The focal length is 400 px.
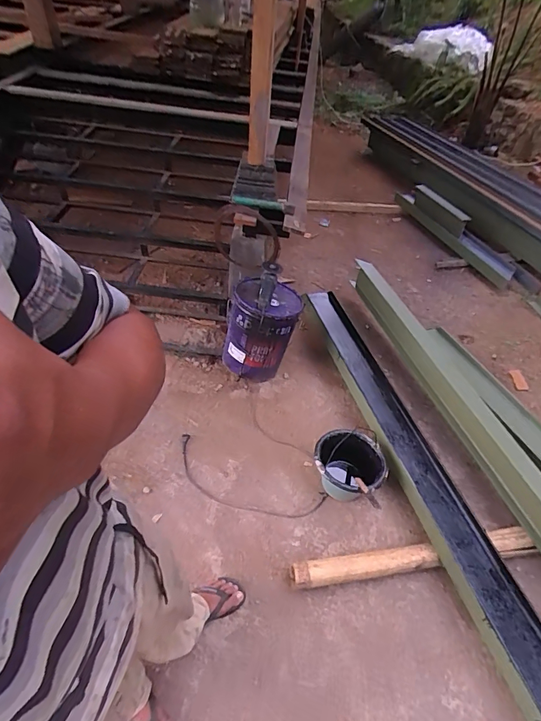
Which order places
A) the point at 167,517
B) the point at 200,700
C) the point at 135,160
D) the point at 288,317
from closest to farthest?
the point at 200,700, the point at 167,517, the point at 288,317, the point at 135,160

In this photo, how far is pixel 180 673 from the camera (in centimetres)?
106.8

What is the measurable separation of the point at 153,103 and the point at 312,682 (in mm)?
2874

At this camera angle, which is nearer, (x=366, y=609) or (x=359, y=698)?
(x=359, y=698)

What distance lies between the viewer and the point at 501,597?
1.19 m

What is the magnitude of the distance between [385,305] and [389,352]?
25.7 cm

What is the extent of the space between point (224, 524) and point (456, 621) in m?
0.76

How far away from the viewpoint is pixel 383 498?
1.46 meters

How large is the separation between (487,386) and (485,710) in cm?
110.8

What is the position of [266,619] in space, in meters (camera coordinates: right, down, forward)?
(-0.010, 0.759, 1.184)

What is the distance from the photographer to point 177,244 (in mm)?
2172

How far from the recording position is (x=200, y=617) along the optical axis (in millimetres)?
1076

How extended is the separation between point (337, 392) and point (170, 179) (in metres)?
1.59

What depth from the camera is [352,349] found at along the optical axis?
1864 mm

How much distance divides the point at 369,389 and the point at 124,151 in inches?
81.31

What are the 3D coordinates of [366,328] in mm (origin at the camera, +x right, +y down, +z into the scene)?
(502, -165, 2123)

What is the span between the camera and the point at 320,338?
1956 mm

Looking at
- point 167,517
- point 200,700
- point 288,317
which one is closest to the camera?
point 200,700

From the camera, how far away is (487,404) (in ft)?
5.48

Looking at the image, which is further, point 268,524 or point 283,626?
point 268,524

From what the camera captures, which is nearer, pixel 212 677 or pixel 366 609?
pixel 212 677

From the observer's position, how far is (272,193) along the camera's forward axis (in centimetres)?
160.7

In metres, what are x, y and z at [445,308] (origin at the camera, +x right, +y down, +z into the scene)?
(1.001, -0.298, 2.316)
